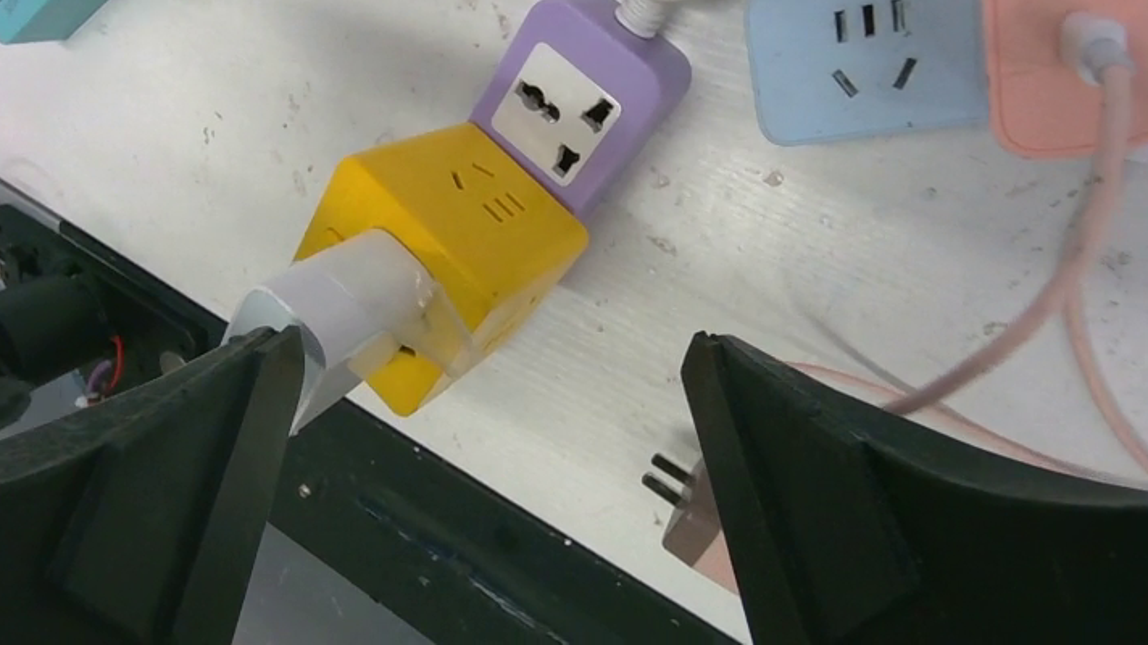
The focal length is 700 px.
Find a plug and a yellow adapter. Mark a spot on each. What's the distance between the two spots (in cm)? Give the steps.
Plug: pixel (589, 84), depth ≈ 21.0 cm
Yellow adapter: pixel (437, 189), depth ≈ 19.6 cm
Difference in the image plane ≈ 5.5 cm
Depth difference = 21.0 - 19.6 = 1.4 cm
Total distance = √(difference in the image plane² + depth difference²) = √(5.5² + 1.4²) = 5.7 cm
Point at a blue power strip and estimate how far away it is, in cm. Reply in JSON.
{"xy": [865, 28], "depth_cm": 17.2}
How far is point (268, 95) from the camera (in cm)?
31.8
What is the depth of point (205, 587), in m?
0.104
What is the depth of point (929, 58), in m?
0.167
